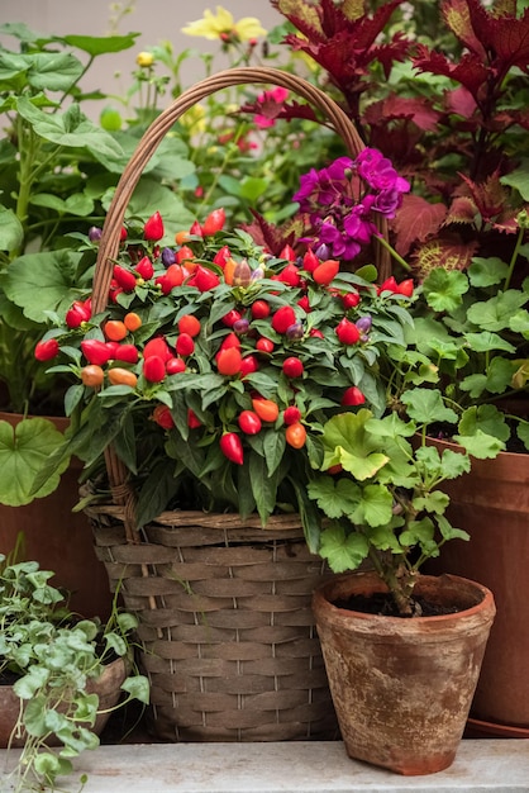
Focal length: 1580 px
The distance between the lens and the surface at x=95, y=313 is 1.22 metres.
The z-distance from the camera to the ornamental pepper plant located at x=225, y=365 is 1.16 metres.
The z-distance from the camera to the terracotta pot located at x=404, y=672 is 1.16 metres.
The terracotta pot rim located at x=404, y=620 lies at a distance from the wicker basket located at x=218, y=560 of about 0.16 metres.
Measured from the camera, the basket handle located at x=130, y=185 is 1.23 metres away.
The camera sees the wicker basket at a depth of 1.23 metres.
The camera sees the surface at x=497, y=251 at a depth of 1.40 metres.
